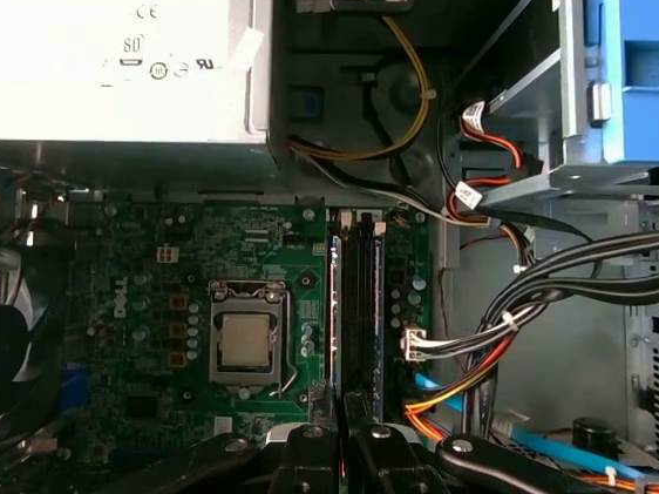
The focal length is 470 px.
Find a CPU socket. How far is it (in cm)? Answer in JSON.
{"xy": [246, 336], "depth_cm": 29.5}
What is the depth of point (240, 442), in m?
0.104
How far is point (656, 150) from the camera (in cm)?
15.3
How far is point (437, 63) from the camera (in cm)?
31.6
